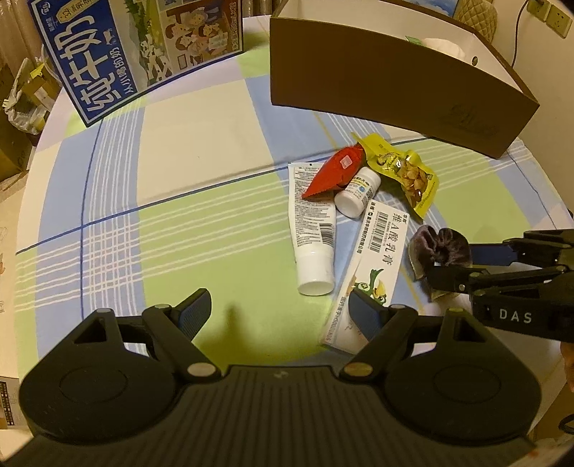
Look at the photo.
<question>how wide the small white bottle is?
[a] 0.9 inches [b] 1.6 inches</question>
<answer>[a]</answer>
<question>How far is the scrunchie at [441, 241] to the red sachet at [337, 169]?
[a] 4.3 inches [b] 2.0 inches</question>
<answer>[a]</answer>
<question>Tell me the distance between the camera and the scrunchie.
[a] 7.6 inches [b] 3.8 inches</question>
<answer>[a]</answer>
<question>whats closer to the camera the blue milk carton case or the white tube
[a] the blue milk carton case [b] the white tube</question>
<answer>[b]</answer>
